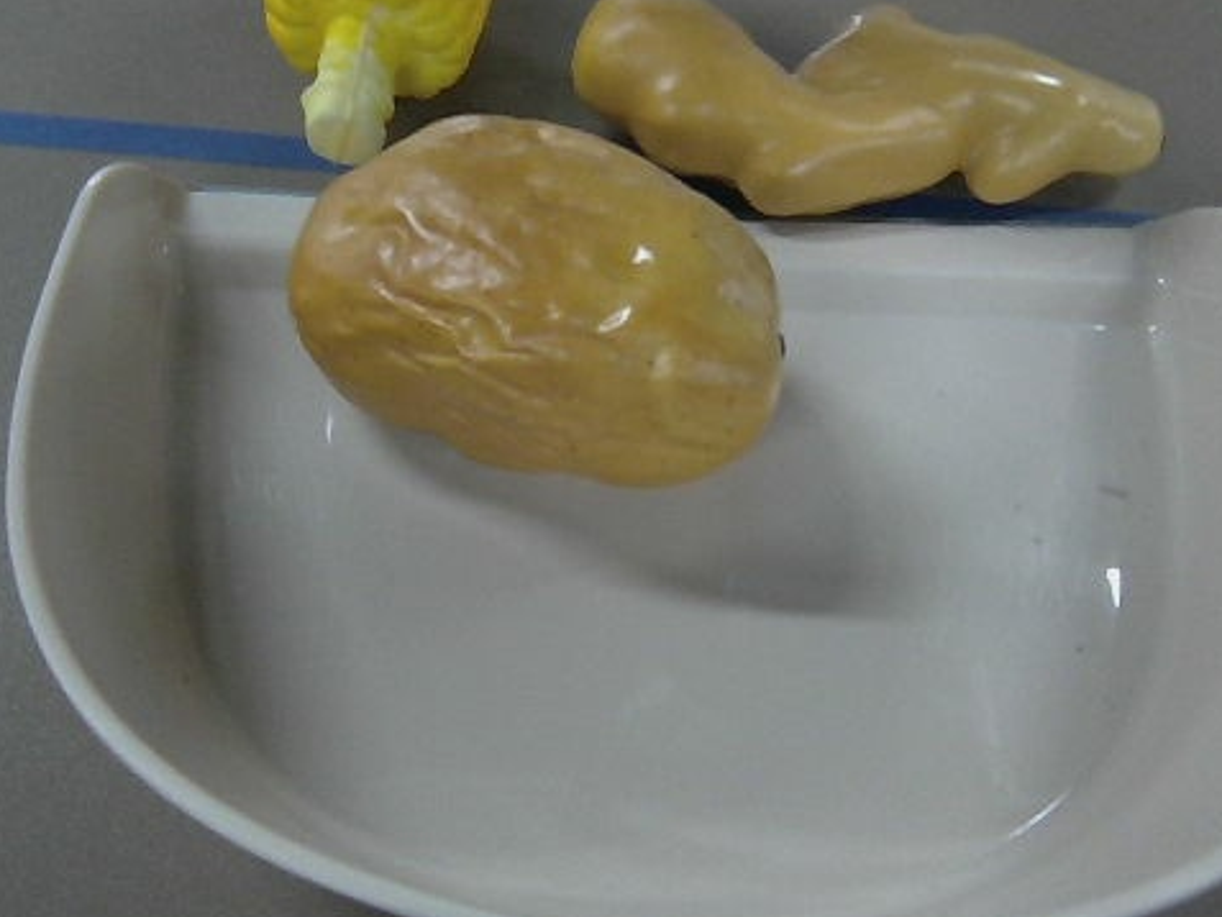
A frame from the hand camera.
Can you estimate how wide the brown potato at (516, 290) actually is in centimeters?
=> 6.0
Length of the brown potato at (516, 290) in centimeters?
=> 8.6
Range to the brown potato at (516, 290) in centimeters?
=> 19.7
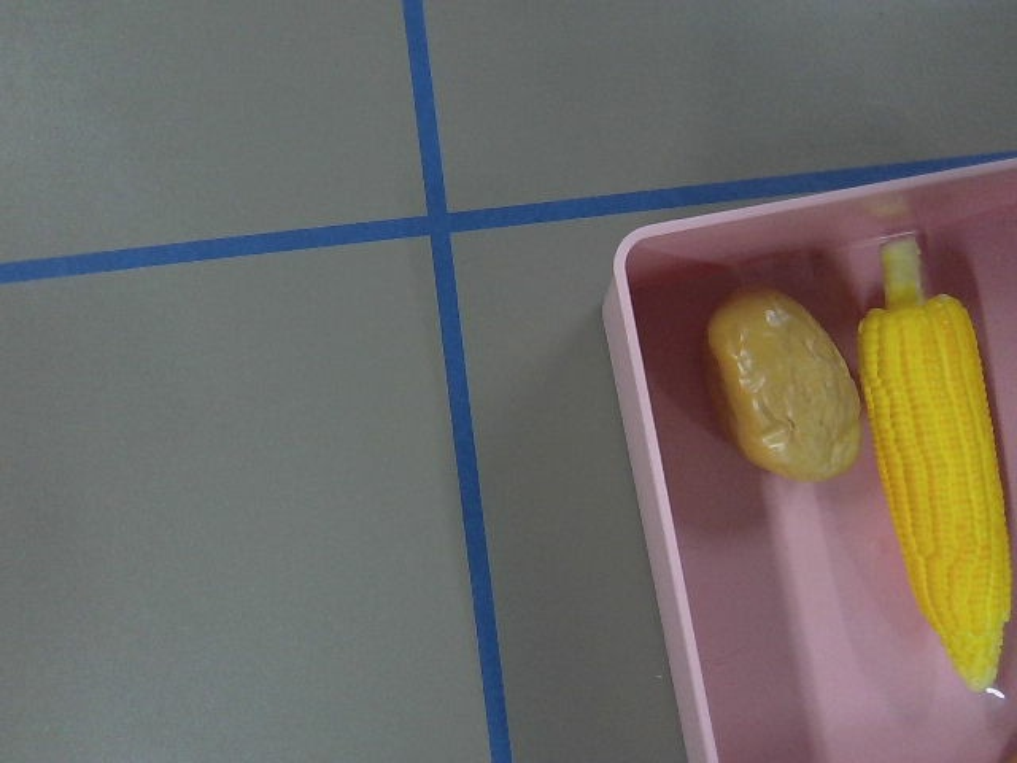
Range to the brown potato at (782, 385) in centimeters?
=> 32.4
